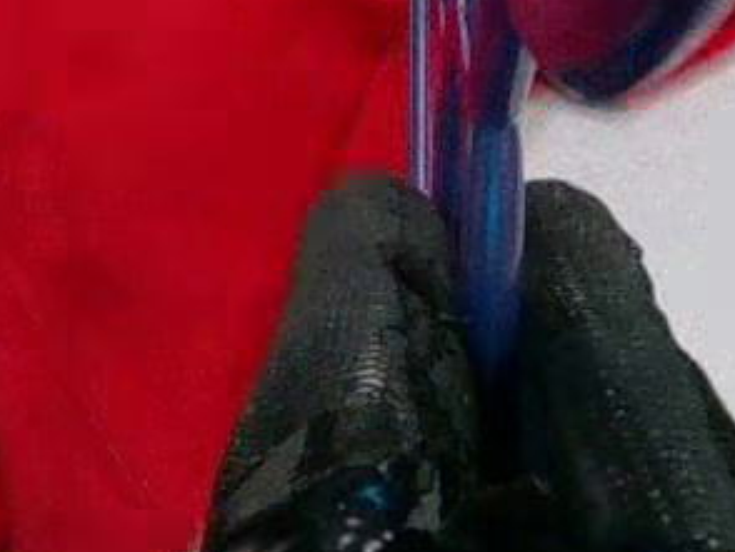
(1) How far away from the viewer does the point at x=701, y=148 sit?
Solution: 365 mm
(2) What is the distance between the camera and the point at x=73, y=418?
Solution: 221 mm
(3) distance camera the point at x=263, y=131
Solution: 282 mm
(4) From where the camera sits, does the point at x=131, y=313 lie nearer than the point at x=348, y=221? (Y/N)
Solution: N
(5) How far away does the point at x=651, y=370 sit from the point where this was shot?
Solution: 67 mm
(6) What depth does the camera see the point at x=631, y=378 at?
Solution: 66 mm
